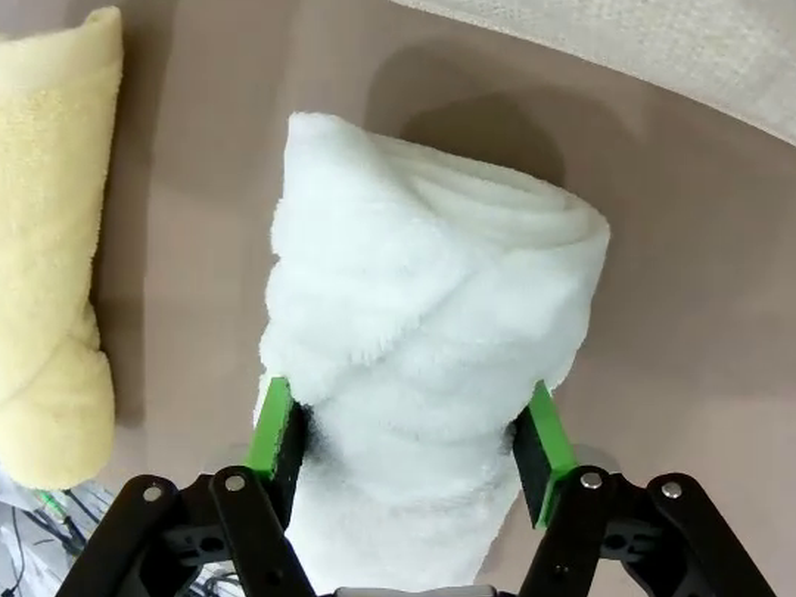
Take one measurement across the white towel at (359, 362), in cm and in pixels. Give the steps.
Real size: about 6.8 cm
Endpoints: (262, 338), (524, 403)
Size in pixels = sqrt((524 - 262)^2 + (403 - 338)^2) = 270 px
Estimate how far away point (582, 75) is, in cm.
14.3
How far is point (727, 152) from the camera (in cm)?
13.7
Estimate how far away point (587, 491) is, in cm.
9.5
